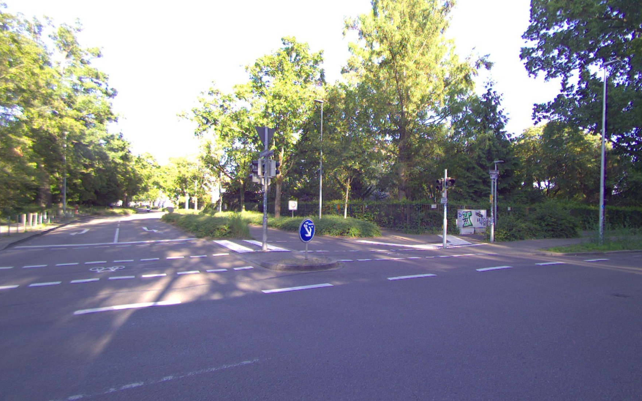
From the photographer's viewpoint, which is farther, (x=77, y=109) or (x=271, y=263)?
(x=77, y=109)

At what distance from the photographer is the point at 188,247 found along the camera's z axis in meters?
13.1

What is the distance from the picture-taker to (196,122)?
28.9m

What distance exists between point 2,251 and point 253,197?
156 ft

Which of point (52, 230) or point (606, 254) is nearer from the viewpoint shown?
point (606, 254)

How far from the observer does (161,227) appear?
2155 cm

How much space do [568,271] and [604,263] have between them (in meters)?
2.85

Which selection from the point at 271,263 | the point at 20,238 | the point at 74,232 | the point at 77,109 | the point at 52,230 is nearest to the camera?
the point at 271,263

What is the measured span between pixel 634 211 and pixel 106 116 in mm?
58380

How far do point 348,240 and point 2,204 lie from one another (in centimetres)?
2737

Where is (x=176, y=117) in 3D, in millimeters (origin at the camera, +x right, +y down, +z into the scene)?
(-10665, -5910, 27116)

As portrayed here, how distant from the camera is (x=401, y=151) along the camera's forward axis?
87.0ft

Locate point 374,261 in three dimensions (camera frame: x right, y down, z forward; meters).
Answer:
(1.57, 1.70, 10.32)

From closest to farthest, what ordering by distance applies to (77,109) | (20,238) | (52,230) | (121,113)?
(20,238) → (52,230) → (77,109) → (121,113)

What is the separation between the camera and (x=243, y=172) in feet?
132

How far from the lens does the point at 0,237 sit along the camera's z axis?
14.6m

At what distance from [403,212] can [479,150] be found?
10.8m

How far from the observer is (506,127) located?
29.5m

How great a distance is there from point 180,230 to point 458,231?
1614 centimetres

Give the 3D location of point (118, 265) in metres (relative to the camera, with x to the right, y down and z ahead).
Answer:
(-5.21, 1.61, 9.42)

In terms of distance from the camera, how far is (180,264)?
952 cm

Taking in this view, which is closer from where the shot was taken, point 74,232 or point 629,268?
point 629,268

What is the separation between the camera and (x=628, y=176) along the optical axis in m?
40.7
